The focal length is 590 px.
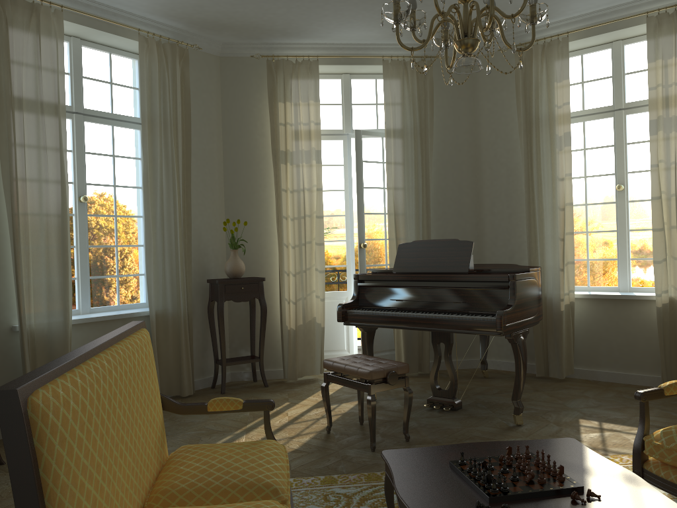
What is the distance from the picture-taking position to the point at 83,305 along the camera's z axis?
211 inches

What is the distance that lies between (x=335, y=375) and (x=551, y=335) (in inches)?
107

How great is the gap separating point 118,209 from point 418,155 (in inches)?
123

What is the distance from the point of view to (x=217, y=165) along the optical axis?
6244 millimetres

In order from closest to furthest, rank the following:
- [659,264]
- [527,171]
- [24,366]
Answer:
[24,366] < [659,264] < [527,171]

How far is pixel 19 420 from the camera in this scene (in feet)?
4.27

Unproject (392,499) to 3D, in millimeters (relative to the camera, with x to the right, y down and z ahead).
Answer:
(232, 1057, 2524)

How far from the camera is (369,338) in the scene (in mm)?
5305

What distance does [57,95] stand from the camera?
4.69 m

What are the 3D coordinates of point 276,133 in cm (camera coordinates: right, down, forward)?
(-66, -127, 622)

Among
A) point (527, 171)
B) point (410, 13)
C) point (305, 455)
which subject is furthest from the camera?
point (527, 171)

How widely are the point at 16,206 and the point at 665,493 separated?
469cm

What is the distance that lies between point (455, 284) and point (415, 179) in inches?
80.8

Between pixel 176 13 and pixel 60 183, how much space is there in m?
1.94

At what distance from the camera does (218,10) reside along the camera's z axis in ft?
17.6

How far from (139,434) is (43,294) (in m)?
3.06

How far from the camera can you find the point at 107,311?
554 cm

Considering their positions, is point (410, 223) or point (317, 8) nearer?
point (317, 8)

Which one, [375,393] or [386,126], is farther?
[386,126]

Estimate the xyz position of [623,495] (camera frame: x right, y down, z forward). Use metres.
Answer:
(0.99, 0.84, 2.03)

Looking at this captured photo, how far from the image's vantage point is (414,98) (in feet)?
20.8

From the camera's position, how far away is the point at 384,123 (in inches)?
268

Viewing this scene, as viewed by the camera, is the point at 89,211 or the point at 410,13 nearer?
the point at 410,13
